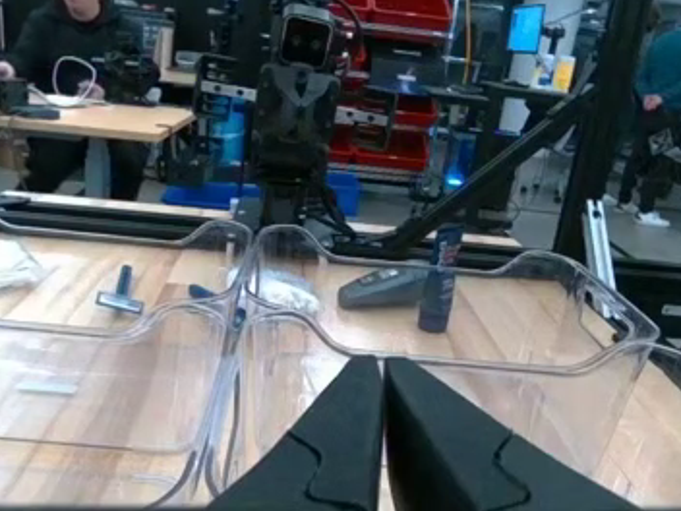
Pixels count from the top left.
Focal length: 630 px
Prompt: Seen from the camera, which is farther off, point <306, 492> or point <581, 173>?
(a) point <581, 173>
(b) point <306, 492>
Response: (a) point <581, 173>

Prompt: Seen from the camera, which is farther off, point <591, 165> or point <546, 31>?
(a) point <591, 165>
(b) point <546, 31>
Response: (b) point <546, 31>

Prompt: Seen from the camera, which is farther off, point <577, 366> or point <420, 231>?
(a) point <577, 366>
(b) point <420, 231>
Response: (b) point <420, 231>

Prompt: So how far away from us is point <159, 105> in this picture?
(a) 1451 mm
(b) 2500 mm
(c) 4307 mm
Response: (b) 2500 mm

